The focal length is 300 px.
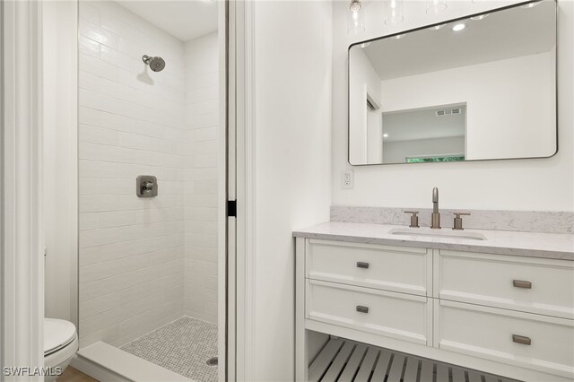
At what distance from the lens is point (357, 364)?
165 cm

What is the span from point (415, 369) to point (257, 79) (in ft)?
5.36

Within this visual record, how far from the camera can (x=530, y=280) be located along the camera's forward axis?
1097mm

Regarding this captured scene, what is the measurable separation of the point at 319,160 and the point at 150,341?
175 cm

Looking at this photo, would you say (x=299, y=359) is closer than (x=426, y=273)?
No

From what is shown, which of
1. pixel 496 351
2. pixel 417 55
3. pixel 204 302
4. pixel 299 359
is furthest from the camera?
pixel 204 302

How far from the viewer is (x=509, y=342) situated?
112 cm

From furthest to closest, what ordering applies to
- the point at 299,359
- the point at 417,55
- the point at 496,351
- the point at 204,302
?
the point at 204,302 > the point at 417,55 > the point at 299,359 > the point at 496,351

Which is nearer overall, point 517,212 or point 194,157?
point 517,212

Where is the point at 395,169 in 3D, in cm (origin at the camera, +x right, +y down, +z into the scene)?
(68, -14, 191)

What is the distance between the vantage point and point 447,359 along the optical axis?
3.97 feet

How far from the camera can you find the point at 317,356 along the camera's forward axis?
1710 millimetres

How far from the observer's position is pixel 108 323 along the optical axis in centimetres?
204

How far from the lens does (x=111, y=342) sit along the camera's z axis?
6.70 ft

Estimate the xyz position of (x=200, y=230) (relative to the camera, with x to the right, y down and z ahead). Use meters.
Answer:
(-0.70, 0.32, 2.47)

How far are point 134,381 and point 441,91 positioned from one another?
2.33m

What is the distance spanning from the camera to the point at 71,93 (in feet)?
6.14

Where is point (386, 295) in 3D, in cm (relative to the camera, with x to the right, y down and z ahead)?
(43, 45, 131)

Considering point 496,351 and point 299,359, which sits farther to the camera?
point 299,359

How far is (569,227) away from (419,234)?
27.6 inches

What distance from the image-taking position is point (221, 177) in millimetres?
1193

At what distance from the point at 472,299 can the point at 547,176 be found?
89 cm

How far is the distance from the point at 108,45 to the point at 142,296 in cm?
179
